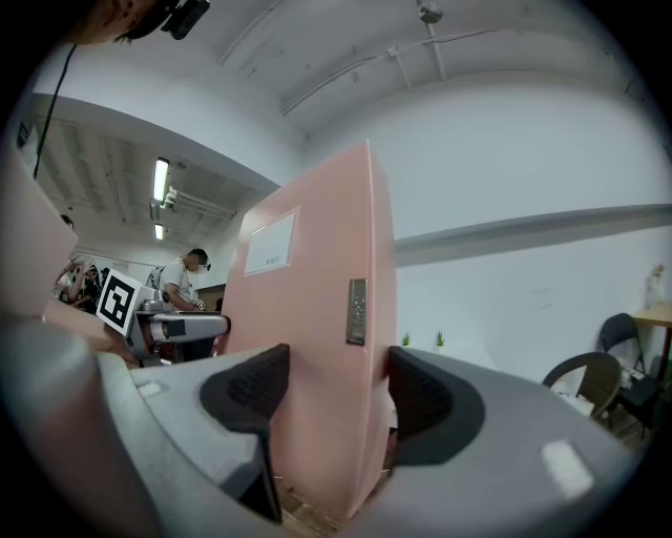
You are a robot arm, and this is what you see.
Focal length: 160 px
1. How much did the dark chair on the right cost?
Can't tell from the photo.
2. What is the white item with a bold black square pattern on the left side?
It is a fiducial marker, a printed square code attached to a gripper-like device.
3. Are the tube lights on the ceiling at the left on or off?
On
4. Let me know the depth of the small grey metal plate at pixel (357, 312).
roughly 8.1 cm
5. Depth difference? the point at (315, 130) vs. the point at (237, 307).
roughly 158.3 cm
